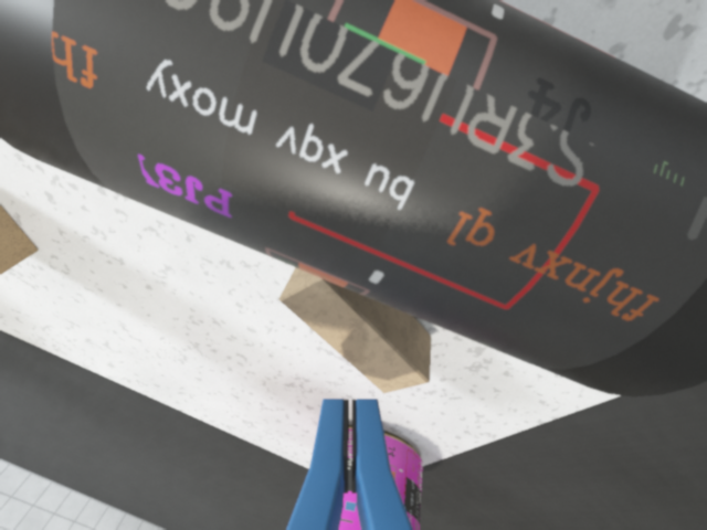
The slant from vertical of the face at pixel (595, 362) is 77°.
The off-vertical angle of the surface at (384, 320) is 0°.
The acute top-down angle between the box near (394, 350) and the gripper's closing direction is 50°.
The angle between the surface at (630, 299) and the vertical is 80°.
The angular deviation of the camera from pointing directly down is 41°.
